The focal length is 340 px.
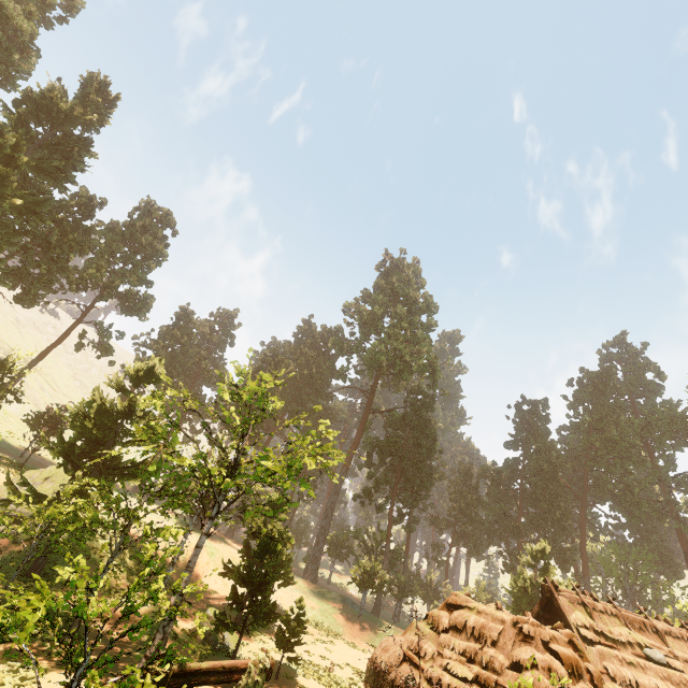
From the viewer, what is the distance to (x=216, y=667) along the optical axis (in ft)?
26.8

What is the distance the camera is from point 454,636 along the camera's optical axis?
38.4ft

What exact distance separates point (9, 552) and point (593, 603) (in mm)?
32543

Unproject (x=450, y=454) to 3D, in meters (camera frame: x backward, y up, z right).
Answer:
(-79.69, -25.52, 24.78)

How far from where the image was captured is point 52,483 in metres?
24.8

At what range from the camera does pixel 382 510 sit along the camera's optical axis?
43469 millimetres

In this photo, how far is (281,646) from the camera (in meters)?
18.6

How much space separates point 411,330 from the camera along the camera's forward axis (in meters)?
58.2

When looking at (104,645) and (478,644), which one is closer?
(478,644)

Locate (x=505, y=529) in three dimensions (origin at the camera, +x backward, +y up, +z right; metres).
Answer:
(-50.59, -27.27, 23.79)

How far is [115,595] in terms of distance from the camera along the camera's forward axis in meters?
20.4

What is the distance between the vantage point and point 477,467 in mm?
77375

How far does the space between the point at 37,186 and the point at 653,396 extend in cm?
9181

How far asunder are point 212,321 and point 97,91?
3082 centimetres

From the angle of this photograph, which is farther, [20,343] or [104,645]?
[20,343]

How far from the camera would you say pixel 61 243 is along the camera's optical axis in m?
34.2

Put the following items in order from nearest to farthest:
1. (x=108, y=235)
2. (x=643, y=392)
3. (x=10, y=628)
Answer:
(x=10, y=628) → (x=108, y=235) → (x=643, y=392)

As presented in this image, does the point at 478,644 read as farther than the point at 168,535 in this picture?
Yes

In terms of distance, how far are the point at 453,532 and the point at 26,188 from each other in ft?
223

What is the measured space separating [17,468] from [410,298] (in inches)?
2025

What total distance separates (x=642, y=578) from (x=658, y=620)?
4010 centimetres

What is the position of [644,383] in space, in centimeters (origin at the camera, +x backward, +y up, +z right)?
(-6162, -703, 5383)

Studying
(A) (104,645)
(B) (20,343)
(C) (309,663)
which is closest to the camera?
(A) (104,645)
